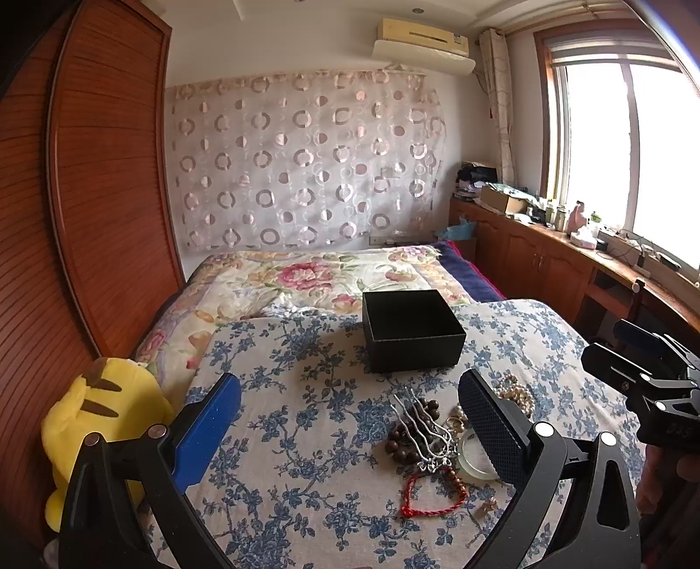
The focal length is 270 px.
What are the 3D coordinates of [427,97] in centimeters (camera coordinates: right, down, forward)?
(65.9, -169.0, 173.9)

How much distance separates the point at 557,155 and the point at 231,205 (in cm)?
264.4

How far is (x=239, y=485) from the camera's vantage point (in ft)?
0.678

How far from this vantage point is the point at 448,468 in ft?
0.725

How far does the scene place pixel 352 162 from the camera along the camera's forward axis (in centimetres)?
196.8

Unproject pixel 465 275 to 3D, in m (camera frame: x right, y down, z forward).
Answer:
(0.595, -0.112, 1.288)

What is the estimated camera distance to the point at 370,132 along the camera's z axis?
186.0 centimetres

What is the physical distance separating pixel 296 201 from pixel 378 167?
2.384ft

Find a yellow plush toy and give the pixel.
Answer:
(100, 420)

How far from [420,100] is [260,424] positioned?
2.423 metres

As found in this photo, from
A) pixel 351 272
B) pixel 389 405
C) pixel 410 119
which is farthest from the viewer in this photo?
pixel 410 119

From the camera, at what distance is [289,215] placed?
2.088m

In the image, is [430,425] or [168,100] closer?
[430,425]

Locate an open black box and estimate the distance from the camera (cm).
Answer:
[411, 331], 42.9 cm

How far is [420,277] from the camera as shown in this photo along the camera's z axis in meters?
1.282

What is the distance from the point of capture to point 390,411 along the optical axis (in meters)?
0.299

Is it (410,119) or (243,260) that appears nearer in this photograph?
(243,260)

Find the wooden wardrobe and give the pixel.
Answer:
(87, 197)

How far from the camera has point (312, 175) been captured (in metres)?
1.970

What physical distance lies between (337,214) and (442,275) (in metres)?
1.169
